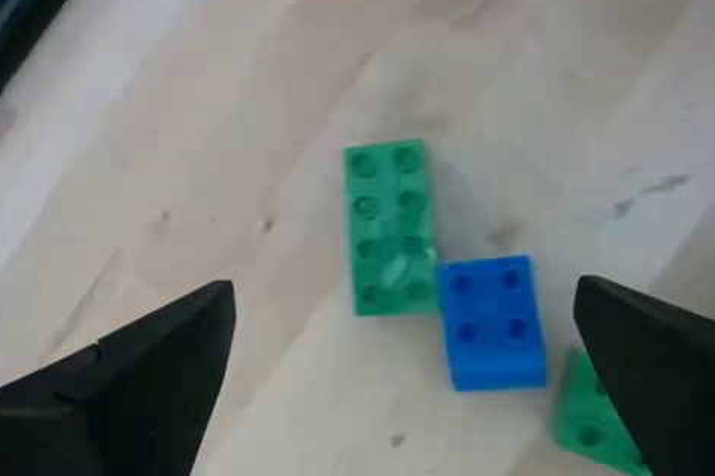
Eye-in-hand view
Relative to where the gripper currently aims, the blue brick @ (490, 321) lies 3.4 cm right and 3.5 cm down.
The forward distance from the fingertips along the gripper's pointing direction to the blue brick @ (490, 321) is 4.4 cm.
